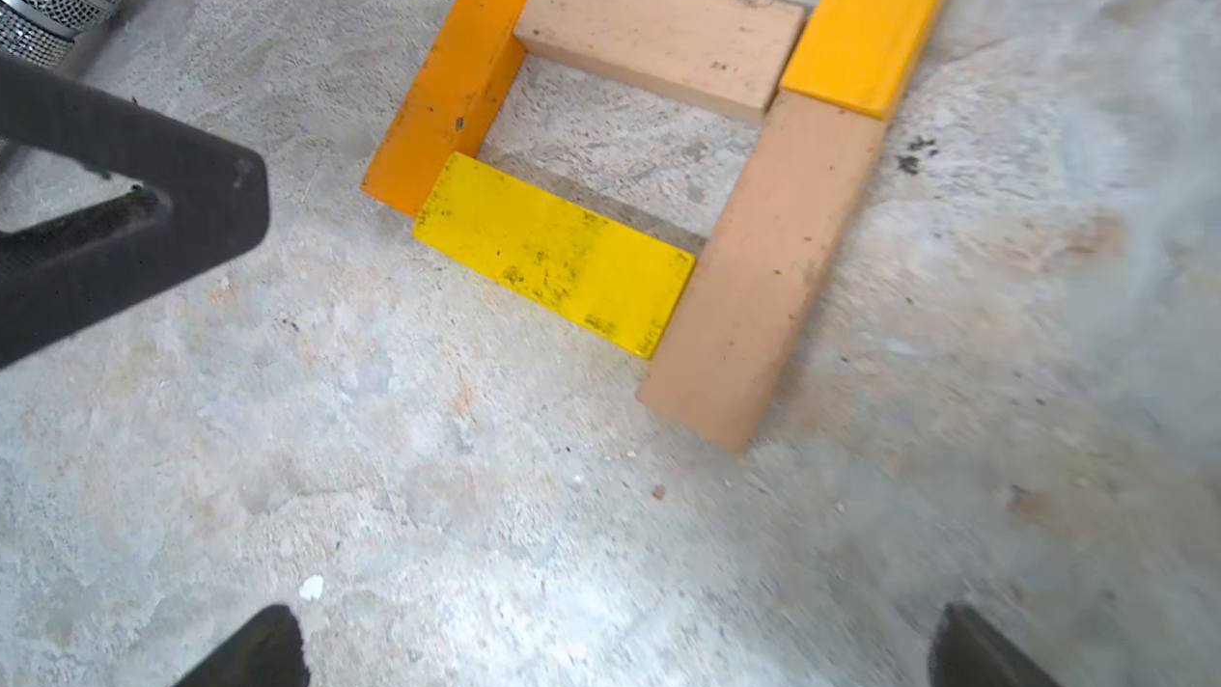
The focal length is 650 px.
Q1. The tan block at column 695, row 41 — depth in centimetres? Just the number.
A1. 19.8

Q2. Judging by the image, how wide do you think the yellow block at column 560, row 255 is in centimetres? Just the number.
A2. 3.0

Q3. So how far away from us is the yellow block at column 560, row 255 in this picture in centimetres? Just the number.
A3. 19.7

